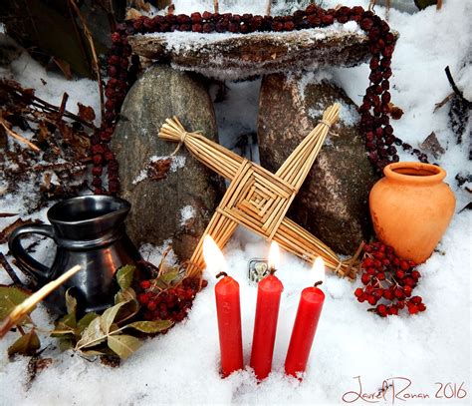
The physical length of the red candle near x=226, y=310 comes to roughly eleven centimetres.
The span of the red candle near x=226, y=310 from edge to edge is two centimetres.
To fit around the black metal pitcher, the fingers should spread eleven centimetres.
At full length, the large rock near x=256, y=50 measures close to twenty-seven centimetres.
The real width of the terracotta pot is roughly eight centimetres.
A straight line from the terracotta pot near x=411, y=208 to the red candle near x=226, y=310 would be twenty-two centimetres long.
